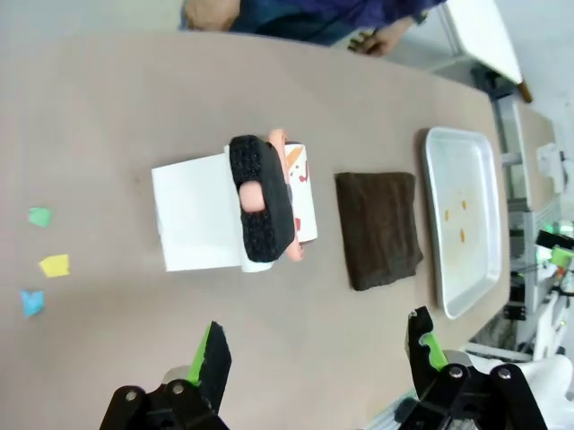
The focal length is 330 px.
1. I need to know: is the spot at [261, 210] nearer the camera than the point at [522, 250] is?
yep
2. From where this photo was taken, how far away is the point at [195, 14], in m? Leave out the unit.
0.417
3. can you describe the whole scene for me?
a doll with long black hair lies on some white paper or card in the middle of a beige table, with a folded brown cloth and a white tray to its right. three small pieces in green, yellow and blue sit on the left. a person is at the far side of the table, and black gripper parts with green bits show at the bottom.
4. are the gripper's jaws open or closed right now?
they're open, with a wide gap between the two sides.
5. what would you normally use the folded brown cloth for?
it's normally used for wiping or drying things.
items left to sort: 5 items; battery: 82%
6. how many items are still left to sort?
5 items
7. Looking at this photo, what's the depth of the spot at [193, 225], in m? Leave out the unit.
0.291
